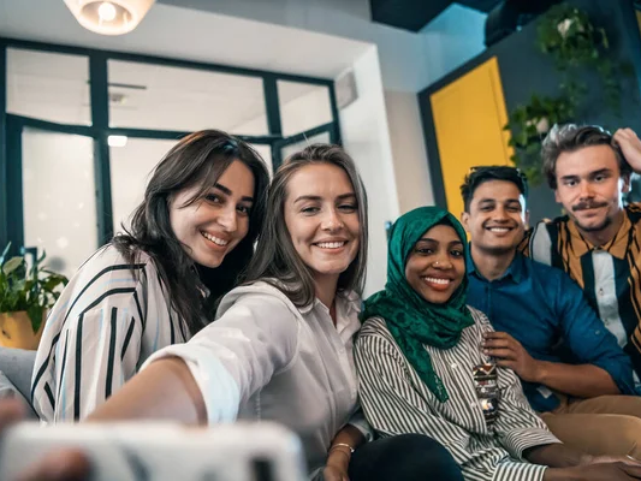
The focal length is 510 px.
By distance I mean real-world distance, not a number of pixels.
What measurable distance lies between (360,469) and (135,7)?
2015 mm

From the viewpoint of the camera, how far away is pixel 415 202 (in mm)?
4203

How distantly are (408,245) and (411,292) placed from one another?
5.0 inches

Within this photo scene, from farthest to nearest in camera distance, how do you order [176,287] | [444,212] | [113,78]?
[113,78]
[444,212]
[176,287]

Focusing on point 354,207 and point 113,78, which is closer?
point 354,207

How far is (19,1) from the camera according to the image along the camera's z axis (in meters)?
3.21

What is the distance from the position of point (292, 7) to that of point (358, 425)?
3.51 m

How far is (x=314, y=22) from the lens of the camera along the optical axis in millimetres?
3976

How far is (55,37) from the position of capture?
3.62m

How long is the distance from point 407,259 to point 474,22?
158 inches

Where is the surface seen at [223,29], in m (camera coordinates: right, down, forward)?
(-0.71, -1.54, 3.75)

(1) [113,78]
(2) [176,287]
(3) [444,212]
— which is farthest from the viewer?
(1) [113,78]

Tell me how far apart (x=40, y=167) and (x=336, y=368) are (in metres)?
3.22

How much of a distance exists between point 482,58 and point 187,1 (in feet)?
7.00

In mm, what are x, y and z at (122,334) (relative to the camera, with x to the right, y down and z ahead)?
(-370, 176, 963)

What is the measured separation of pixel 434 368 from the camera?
48.3 inches

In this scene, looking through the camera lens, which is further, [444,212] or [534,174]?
[534,174]

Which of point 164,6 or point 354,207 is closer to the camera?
point 354,207

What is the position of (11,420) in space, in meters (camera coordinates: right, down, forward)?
(-0.18, 0.10, 0.30)

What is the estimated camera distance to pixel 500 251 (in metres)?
1.67

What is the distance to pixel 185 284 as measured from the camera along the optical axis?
1226 millimetres

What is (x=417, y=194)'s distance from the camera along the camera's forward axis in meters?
4.23

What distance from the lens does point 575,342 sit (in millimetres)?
1551
